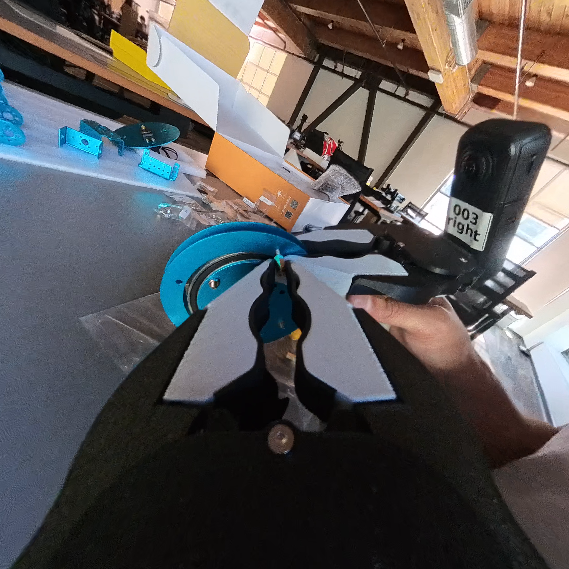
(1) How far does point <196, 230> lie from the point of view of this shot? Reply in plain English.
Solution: 34.9 cm or so.
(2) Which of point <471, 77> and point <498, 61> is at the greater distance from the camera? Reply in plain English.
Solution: Point <471, 77> is deeper.
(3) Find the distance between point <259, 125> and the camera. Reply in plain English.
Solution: It's roughly 84.0 cm from the lens.
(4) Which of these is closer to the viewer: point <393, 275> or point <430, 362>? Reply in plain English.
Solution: Point <393, 275>, it seems.
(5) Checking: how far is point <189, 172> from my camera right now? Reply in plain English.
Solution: It's about 48.4 cm away.
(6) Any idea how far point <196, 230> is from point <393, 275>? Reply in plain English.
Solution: I get 28.7 cm.
